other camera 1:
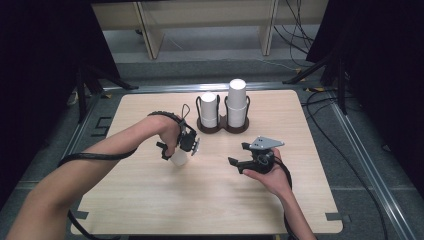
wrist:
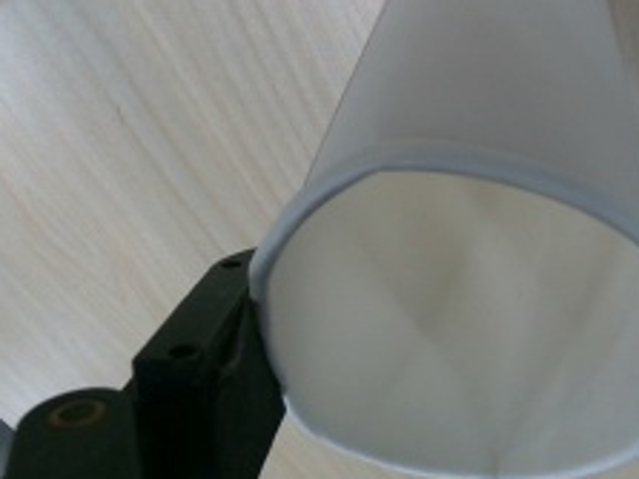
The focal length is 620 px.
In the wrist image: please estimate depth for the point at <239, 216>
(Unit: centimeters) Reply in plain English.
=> About 23.4 centimeters from the camera.
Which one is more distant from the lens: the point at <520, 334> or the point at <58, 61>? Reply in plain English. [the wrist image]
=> The point at <58, 61> is the farther one.
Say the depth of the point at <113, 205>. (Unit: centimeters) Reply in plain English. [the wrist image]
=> The depth is 25.2 centimeters.
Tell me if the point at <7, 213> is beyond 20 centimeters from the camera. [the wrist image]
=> yes
